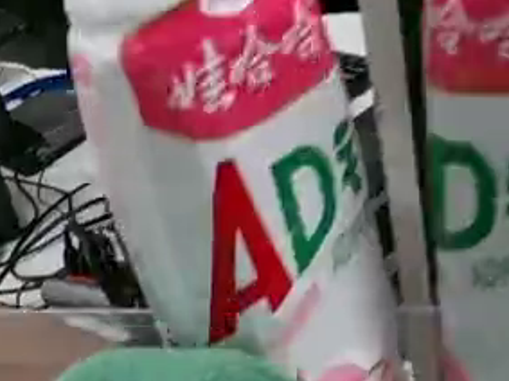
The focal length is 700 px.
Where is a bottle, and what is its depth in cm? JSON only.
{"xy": [213, 101], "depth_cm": 12.9}
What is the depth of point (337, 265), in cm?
15.7
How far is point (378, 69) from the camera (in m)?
0.236
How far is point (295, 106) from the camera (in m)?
0.136
